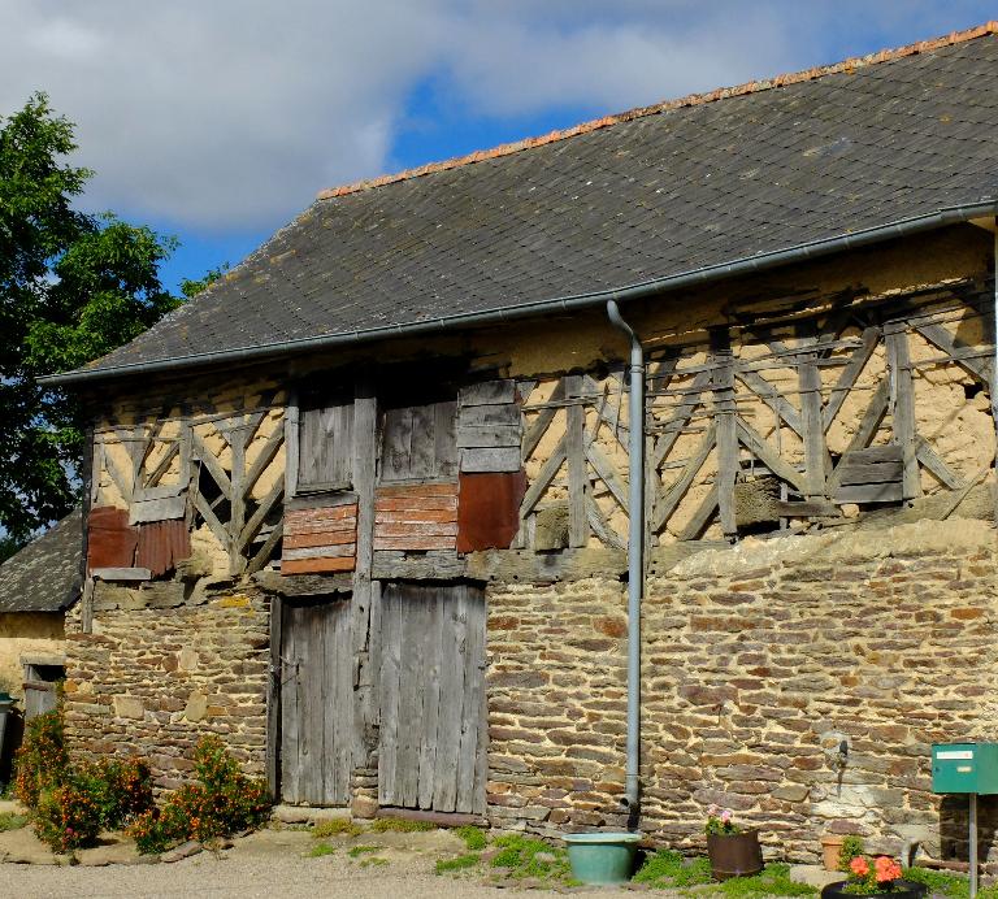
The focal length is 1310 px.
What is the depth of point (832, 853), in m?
8.102
